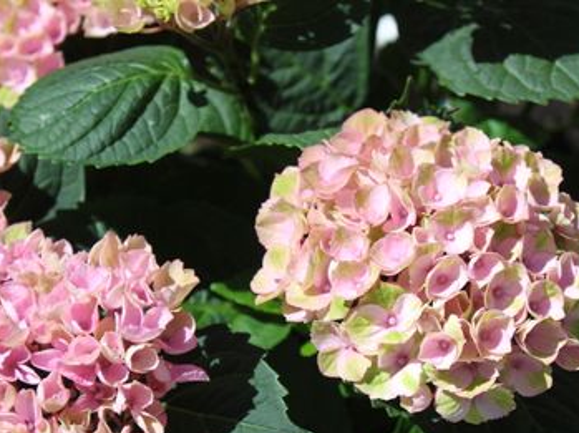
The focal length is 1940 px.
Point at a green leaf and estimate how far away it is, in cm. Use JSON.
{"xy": [123, 110], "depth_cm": 93.2}
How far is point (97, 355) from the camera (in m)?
0.783
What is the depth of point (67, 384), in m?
0.795
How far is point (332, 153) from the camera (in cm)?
83.5
